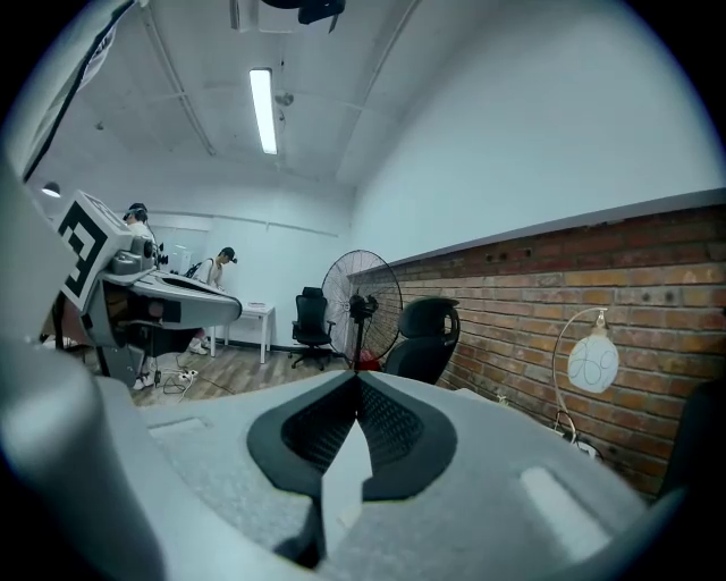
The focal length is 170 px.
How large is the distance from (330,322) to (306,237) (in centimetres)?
150.0

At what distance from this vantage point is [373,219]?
192.1 centimetres

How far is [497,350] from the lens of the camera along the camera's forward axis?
0.62m

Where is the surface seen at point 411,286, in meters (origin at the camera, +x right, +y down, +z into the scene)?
(0.388, -0.017, 1.320)

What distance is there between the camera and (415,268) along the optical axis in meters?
1.29

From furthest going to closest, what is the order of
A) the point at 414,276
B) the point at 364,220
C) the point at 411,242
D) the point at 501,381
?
the point at 364,220, the point at 414,276, the point at 411,242, the point at 501,381

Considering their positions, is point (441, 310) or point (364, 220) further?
point (364, 220)

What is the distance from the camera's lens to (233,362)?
2.02 metres

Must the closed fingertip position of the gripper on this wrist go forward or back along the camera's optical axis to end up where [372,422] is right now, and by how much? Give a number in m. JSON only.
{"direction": "back", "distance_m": 0.019}

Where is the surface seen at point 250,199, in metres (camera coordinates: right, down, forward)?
(-1.978, -1.593, 2.563)

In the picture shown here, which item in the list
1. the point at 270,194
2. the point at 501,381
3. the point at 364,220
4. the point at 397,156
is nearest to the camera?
the point at 501,381

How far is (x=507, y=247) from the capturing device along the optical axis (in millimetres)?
624

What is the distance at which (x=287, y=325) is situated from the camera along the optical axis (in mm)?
2791

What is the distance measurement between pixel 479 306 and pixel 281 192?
333.3 cm

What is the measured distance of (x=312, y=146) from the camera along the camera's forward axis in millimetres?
2125

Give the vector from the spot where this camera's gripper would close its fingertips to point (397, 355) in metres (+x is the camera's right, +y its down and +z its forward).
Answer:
(0.118, 0.153, 0.400)

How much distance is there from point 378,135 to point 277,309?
296.4 cm

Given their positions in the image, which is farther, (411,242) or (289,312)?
(289,312)

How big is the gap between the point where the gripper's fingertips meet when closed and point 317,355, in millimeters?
2979

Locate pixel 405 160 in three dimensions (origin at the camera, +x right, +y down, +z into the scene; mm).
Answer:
(385, -1122, 1287)

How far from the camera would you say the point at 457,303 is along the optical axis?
66.4 centimetres

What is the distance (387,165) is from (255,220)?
7.623 feet

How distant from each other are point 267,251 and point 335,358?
2.17 metres

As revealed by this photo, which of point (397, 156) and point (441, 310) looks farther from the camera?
point (397, 156)

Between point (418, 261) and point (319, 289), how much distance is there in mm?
1926

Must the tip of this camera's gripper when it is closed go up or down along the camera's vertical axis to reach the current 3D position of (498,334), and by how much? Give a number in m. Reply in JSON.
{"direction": "down", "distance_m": 0.147}

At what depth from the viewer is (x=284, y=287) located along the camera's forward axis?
2.77 m
